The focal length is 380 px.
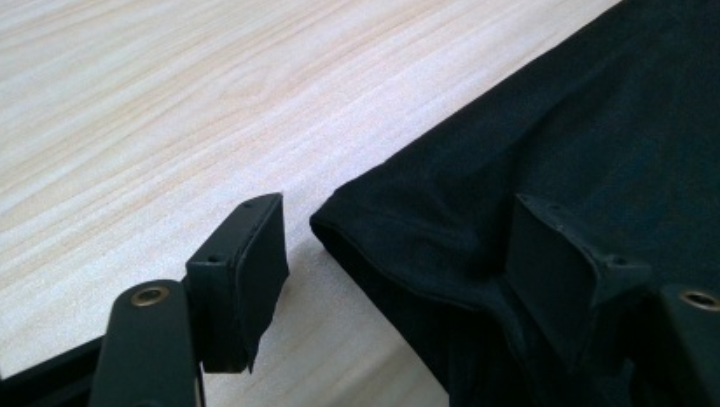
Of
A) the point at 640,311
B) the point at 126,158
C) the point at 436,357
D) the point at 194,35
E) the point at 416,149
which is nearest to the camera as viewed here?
the point at 640,311

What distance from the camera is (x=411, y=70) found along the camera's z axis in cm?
14.1

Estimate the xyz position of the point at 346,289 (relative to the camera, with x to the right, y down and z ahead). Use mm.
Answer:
(-3, 21, 93)

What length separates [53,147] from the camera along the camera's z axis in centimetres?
13.2

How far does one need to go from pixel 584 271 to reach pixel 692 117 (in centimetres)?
9.0

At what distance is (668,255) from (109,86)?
0.621 ft

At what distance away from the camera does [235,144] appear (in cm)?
13.0

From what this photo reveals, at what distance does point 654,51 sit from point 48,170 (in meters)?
0.21

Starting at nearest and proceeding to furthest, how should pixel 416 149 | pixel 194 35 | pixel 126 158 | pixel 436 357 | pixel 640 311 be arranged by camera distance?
1. pixel 640 311
2. pixel 436 357
3. pixel 416 149
4. pixel 126 158
5. pixel 194 35

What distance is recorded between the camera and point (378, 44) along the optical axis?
0.15m

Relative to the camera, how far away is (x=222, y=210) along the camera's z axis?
120 millimetres

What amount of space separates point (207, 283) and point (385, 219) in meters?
0.05

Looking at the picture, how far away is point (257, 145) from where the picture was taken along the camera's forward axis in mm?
129

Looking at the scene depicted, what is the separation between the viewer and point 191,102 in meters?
0.14

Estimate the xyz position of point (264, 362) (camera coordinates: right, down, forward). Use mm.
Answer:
(-25, 42, 101)

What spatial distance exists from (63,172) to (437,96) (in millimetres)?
131

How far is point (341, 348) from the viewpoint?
0.332ft

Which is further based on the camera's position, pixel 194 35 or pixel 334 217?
pixel 194 35

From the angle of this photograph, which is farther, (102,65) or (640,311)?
(102,65)

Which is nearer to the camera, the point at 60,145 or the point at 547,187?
the point at 547,187

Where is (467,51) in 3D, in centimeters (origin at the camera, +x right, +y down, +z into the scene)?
(4.1, -5.8, 14.4)

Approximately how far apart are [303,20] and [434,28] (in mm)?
53

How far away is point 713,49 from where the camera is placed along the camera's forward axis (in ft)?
0.43
